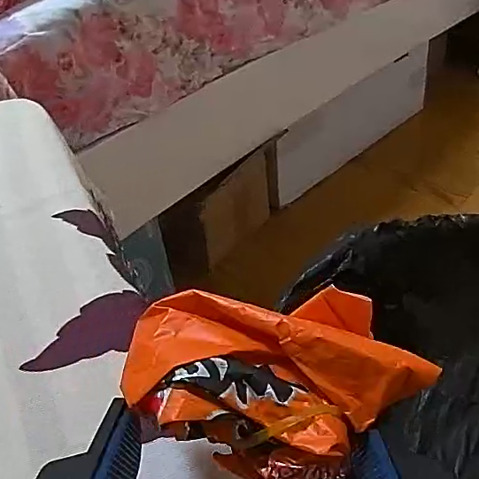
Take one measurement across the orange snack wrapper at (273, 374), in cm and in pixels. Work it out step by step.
Real size ≈ 4.6 cm
Endpoints: (187, 291), (350, 449)
Size in the image = √((350 - 187)² + (449 - 291)²) = 227 px
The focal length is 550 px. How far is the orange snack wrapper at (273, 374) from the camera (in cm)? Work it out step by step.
Distance from the camera = focal length · real size / size in the image = 550 · 4.6 / 227 = 11.1 cm
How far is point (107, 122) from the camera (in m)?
0.687
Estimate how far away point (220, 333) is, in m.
0.110
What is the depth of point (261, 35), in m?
0.833
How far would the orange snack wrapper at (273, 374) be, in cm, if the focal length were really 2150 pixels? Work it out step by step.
Distance from the camera = focal length · real size / size in the image = 2150 · 4.6 / 227 = 43.6 cm
